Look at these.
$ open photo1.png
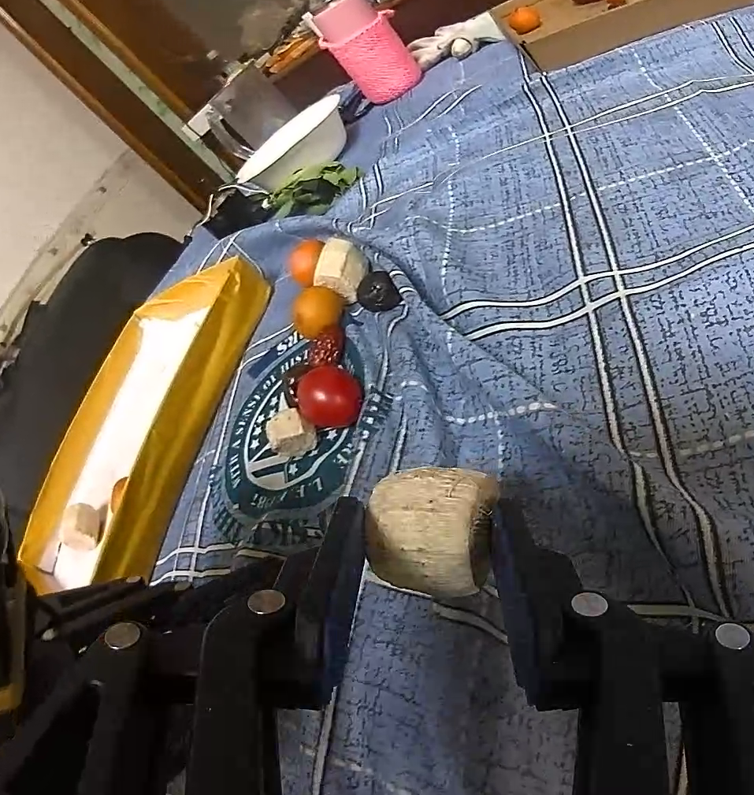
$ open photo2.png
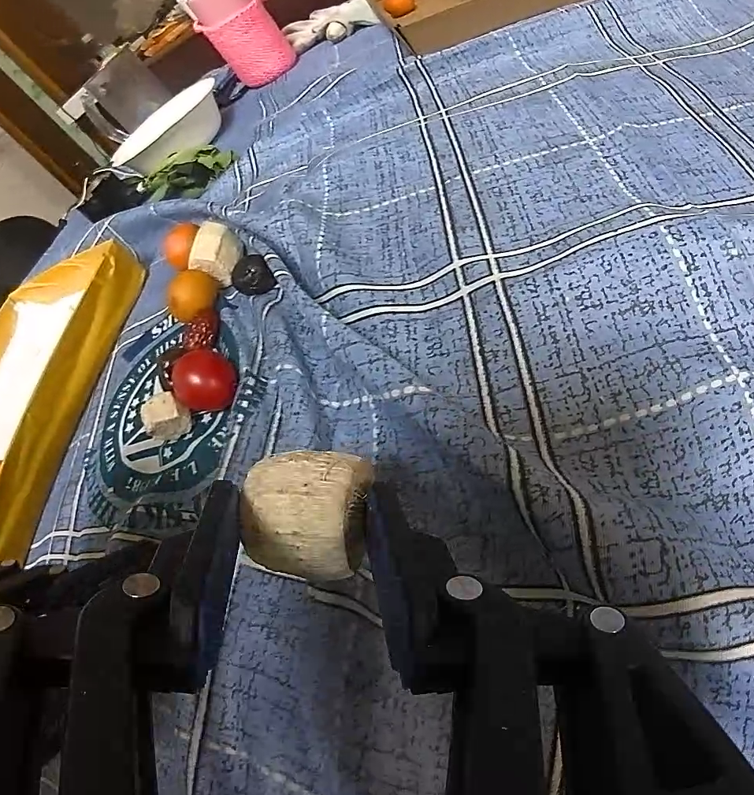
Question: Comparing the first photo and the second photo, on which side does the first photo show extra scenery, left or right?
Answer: left

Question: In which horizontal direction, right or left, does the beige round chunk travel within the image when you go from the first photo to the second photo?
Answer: left

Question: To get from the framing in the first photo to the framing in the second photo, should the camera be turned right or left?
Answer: right

